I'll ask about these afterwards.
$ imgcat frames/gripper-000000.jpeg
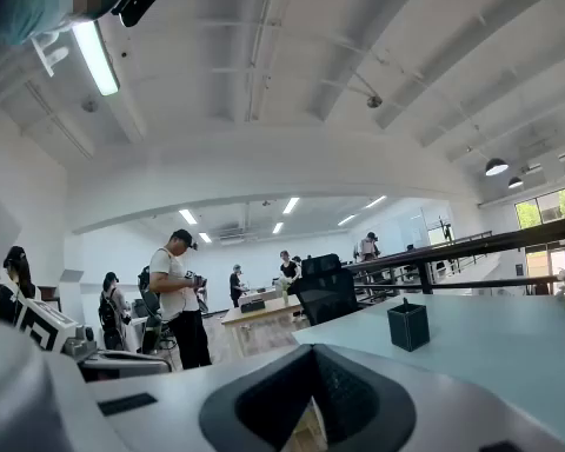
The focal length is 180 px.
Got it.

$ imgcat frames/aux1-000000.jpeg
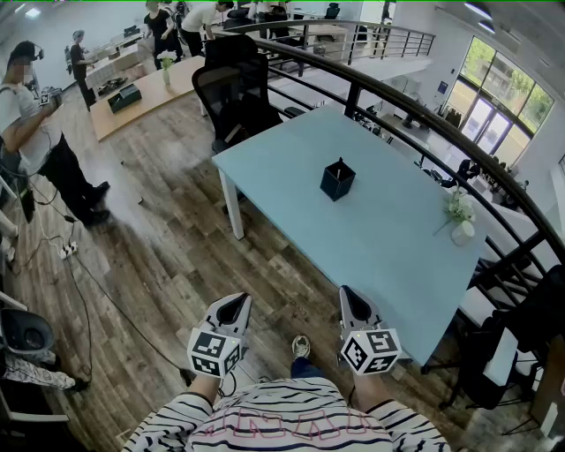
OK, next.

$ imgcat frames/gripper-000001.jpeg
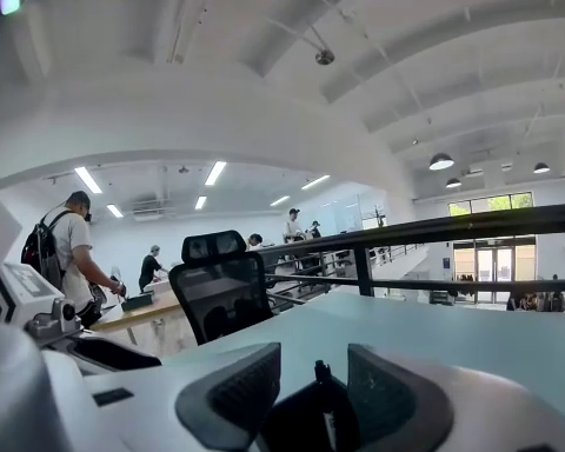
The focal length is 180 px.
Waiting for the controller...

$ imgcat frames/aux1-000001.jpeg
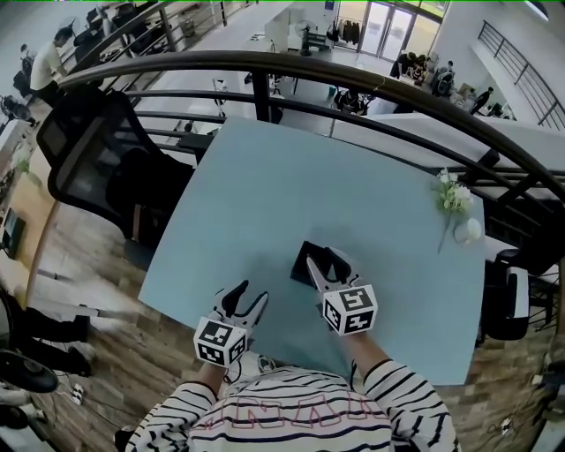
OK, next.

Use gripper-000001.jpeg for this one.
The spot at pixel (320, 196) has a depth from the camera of 18 feet.
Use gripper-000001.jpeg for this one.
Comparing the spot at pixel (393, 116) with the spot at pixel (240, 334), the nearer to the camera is the spot at pixel (240, 334).
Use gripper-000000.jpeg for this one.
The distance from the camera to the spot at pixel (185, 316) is 5 feet.
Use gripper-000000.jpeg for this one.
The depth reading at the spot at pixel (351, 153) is 11 feet.
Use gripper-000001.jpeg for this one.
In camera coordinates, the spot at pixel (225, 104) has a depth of 7 feet.
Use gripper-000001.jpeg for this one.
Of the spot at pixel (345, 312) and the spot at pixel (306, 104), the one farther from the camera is the spot at pixel (306, 104).
